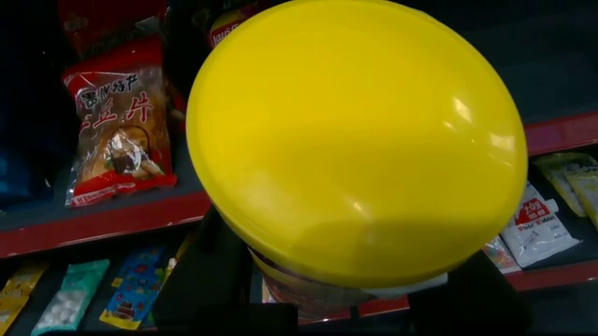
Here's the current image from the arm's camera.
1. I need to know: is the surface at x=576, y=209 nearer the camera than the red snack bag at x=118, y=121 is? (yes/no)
no
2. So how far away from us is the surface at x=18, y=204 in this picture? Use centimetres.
48.3 cm
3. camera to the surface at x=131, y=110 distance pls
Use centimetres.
43.8 cm
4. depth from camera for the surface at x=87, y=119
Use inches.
18.0 in
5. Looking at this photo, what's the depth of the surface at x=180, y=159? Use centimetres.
45.6 cm
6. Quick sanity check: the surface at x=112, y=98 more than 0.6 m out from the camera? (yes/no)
no
